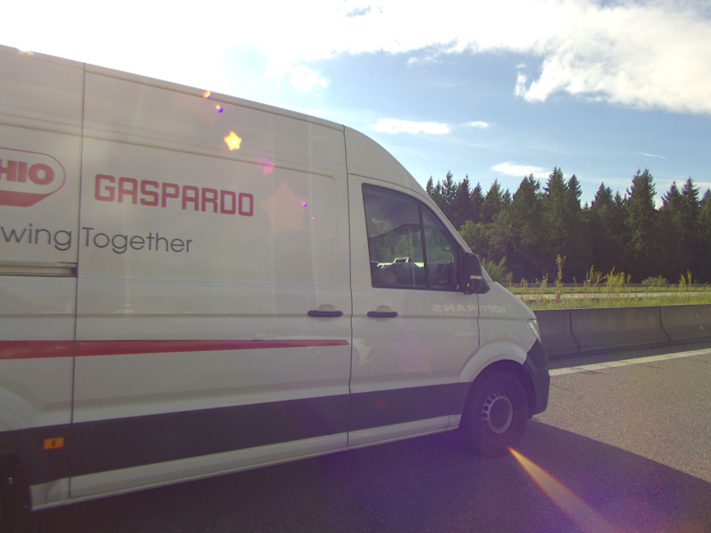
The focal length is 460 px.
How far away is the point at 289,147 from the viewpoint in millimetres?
2954

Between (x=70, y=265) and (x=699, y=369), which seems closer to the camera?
(x=70, y=265)

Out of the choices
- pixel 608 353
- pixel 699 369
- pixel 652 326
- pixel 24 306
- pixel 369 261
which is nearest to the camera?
pixel 24 306

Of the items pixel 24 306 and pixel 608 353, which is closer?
pixel 24 306

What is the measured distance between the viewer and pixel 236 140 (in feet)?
9.33

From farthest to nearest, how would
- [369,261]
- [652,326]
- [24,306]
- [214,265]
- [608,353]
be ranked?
[652,326] → [608,353] → [369,261] → [214,265] → [24,306]

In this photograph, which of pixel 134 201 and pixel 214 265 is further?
pixel 214 265

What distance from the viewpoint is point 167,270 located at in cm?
257

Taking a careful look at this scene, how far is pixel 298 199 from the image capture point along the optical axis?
3163mm

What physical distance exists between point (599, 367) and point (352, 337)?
6.13 m

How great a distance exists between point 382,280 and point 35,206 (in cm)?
204

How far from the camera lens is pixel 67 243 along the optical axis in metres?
2.35

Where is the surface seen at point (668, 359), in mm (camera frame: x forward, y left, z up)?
(8136, -5600, -1600)

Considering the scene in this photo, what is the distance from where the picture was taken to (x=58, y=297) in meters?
2.27

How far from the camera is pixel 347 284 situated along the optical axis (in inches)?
123

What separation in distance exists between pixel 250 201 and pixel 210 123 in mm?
497

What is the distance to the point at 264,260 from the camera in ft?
8.99

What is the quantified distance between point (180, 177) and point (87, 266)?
2.20ft

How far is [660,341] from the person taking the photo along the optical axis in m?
10.5

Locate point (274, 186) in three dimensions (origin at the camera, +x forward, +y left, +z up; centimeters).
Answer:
(293, 52, 49)

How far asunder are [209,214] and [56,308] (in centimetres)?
89

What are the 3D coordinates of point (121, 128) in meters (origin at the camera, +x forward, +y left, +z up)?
(2.51, 1.27, 0.72)

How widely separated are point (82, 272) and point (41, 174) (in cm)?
50
